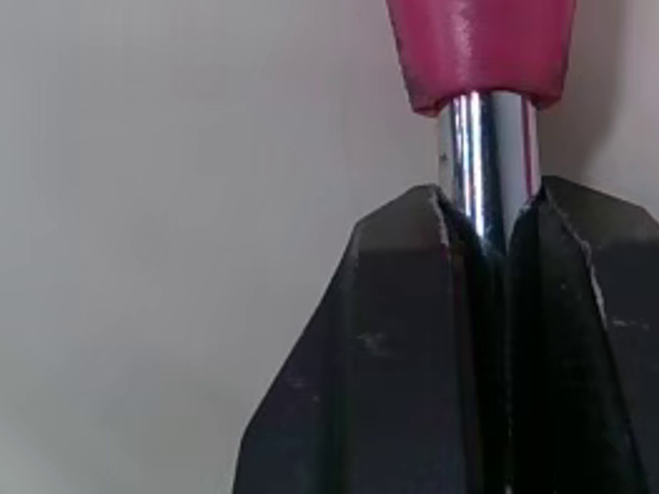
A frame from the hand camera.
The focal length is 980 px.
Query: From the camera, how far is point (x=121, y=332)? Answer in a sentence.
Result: Point (x=121, y=332) appears at a camera distance of 4.1 inches.
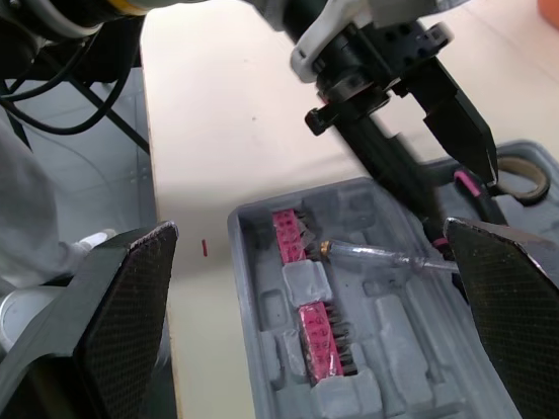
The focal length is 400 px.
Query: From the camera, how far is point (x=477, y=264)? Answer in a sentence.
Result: Point (x=477, y=264) appears at a camera distance of 3.4 inches.
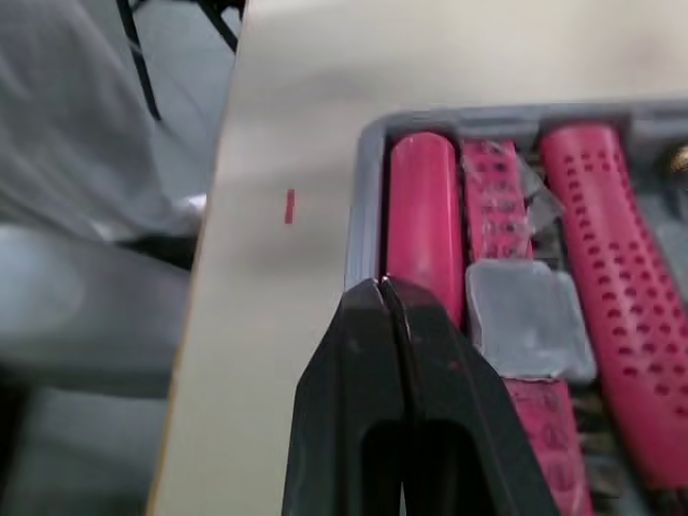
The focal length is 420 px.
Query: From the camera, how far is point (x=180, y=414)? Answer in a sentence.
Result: Point (x=180, y=414) appears at a camera distance of 4.6 inches.
